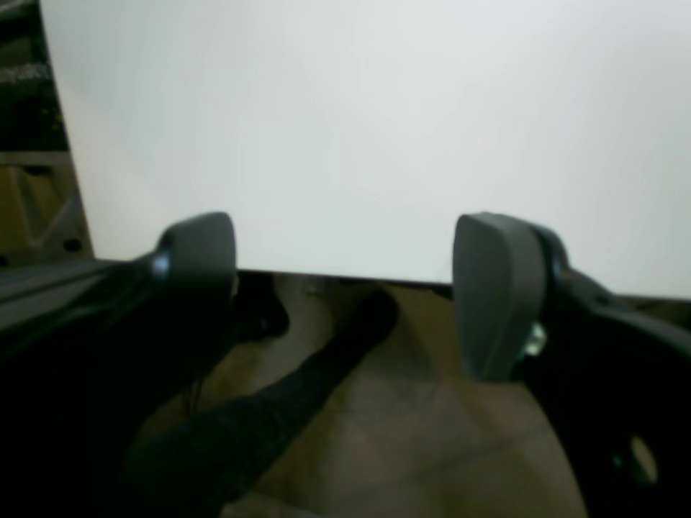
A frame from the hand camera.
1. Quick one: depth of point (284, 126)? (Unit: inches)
Around 8.1 in.
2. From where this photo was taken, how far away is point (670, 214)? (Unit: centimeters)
Around 13.6 cm.
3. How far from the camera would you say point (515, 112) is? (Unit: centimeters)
Around 15.3 cm.
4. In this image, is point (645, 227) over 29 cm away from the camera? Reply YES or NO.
NO.
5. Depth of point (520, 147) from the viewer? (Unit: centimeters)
Around 15.5 cm.
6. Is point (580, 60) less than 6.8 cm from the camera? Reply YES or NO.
NO.
